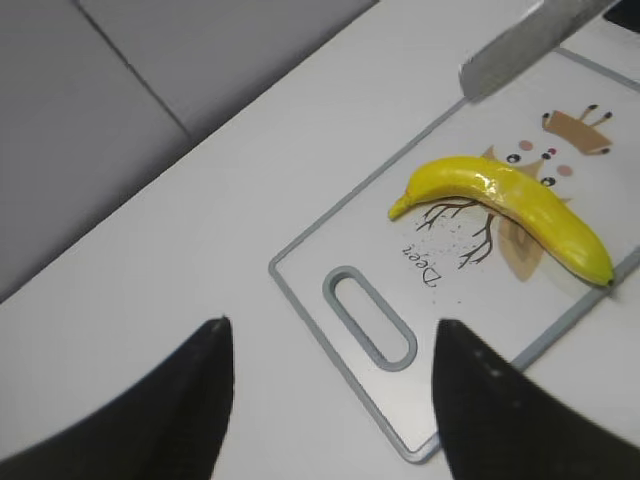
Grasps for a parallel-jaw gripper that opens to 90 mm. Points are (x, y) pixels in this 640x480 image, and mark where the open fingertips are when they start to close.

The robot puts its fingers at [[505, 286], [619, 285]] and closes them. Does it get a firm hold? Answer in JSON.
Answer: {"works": false, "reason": "off_balance"}

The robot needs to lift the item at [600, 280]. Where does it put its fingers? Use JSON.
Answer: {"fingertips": [[488, 238], [523, 163]]}

